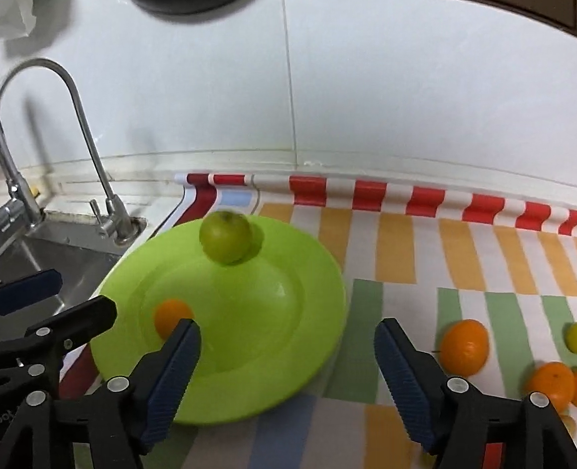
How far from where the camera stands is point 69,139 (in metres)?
0.422

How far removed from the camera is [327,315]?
0.224m

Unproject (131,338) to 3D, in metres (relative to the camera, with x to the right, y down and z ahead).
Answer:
(-0.129, 0.085, 0.220)

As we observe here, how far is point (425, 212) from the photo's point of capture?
333 millimetres

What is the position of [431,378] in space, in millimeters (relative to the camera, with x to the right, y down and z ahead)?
(42, 42, 76)

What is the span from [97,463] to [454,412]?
86 mm

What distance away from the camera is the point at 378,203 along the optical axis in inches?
13.58

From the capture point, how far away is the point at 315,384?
0.196 m

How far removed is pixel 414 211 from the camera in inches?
13.24

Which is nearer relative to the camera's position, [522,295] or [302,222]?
[522,295]

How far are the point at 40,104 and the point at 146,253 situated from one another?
1.329ft

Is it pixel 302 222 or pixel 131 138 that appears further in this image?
pixel 131 138

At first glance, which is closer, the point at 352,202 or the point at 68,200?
the point at 352,202

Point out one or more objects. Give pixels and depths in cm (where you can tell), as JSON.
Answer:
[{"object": "lime-green plate", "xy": [307, 294], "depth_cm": 24.7}, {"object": "green apple", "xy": [226, 237], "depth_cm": 27.9}, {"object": "small orange", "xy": [172, 316]}]

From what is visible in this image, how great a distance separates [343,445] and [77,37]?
554mm

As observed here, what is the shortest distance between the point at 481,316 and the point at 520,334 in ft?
0.141

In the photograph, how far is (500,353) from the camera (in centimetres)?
19.1

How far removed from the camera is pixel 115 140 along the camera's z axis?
1.322 ft
